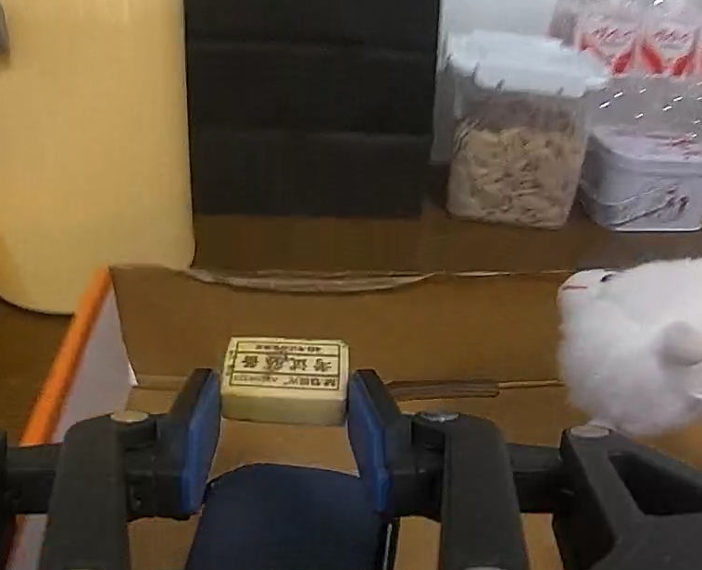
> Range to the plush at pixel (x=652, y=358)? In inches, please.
6.8
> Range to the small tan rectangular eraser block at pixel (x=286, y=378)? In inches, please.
6.2
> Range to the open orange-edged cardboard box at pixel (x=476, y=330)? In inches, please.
13.2
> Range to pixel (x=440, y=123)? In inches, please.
20.6
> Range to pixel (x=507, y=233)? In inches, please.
20.1
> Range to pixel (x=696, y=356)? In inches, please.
6.7
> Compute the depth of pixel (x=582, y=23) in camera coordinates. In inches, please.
20.9
